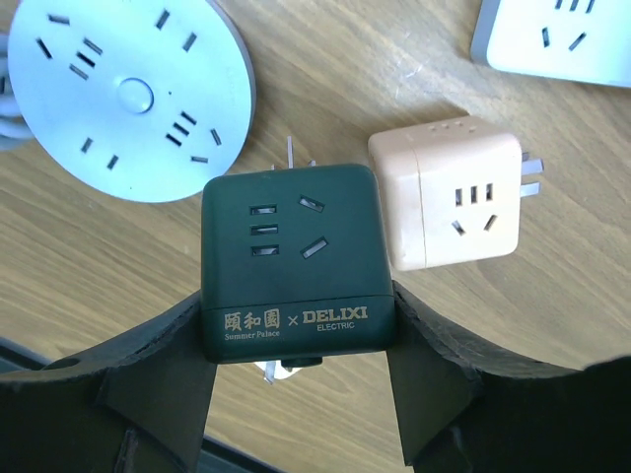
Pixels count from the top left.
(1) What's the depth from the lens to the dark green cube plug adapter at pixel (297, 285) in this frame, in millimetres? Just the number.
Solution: 113
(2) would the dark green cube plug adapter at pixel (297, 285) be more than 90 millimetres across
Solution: no
